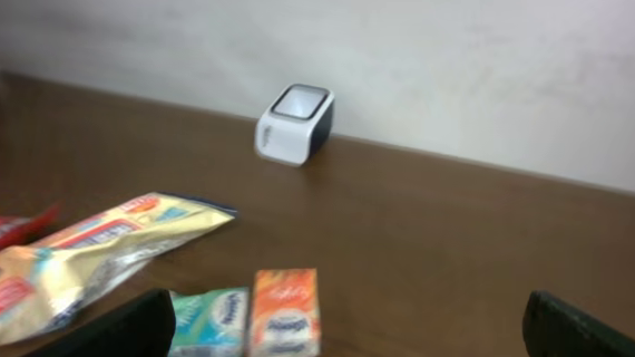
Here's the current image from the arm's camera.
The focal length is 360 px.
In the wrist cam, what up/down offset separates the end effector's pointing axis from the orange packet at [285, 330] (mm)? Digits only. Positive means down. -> 145
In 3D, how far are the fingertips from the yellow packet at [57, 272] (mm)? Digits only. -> 268
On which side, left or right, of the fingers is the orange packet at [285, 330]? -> left
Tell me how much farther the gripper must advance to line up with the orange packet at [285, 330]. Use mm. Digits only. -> 123
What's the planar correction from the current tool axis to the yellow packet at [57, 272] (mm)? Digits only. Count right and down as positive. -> [-210, 100]
